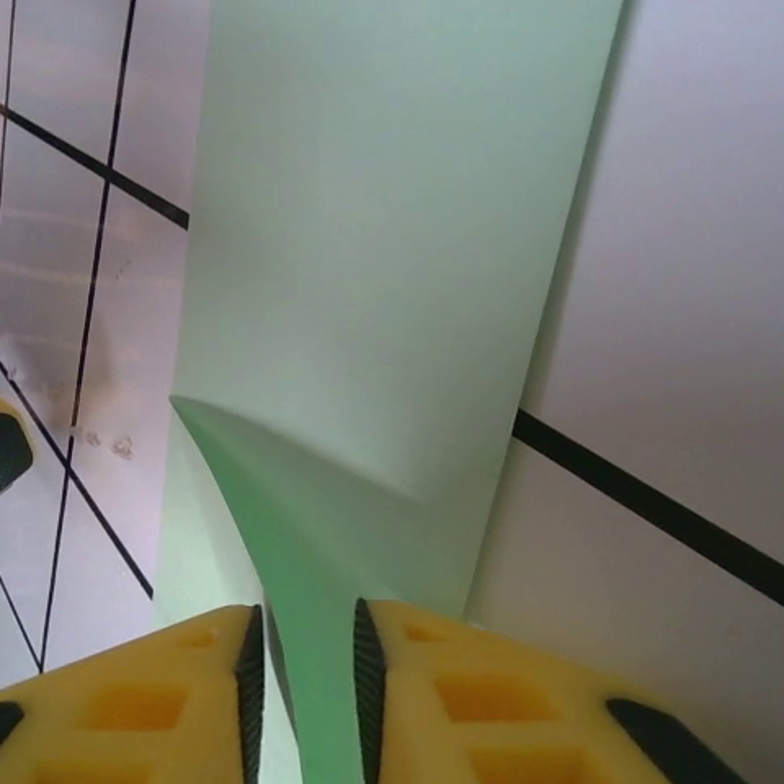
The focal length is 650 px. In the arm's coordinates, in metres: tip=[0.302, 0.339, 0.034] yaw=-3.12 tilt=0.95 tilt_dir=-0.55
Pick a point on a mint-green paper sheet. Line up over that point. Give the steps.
Mint-green paper sheet: pixel (392, 146)
Spot straight below the gripper: (409, 603)
Gap right in the image ≈ 0.002 m
Gap up in the image ≈ 0.074 m
Image right, in the arm's axes = (cos(yaw), sin(yaw)) = (cos(-3.12), sin(-3.12)) = (-1.000, -0.022)
Image up, in the arm's axes = (-sin(yaw), cos(yaw)) = (0.022, -1.000)
Move = gap right × image right + gap up × image up = 0.002 × (-1.000, -0.022) + 0.074 × (0.022, -1.000) = (0.000, -0.074) m
Target = tip + move = (0.302, 0.339) + (0.000, -0.074) = (0.302, 0.265) m
Distance to move = √(0.000² + (-0.074)²) = 0.074 m
Lined up already (within 0.02 m)? 0.074 ≥ 0.02, so no
